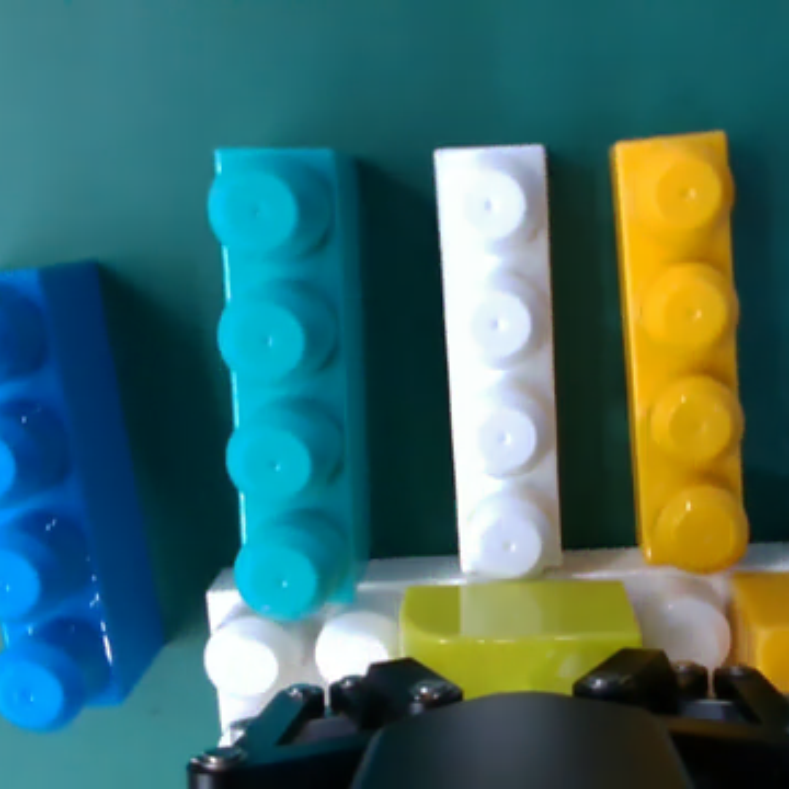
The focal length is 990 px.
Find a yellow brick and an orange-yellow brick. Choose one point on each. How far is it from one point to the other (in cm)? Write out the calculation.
Yellow brick: at (507, 636), depth ~ 21.0 cm
Orange-yellow brick: at (673, 183), depth ~ 26.4 cm
Difference in the image plane ~ 11.7 cm
Depth difference = 26.4 - 21.0 = 5.4 cm
Total distance = sqrt(difference in the image plane**2 + depth difference**2) = sqrt(11.7**2 + 5.4**2) = 12.9 cm
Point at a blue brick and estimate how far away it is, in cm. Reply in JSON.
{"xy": [9, 347], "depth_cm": 25.6}
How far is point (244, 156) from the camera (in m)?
0.251
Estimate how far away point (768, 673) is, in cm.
26.6
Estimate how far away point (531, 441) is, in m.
0.275
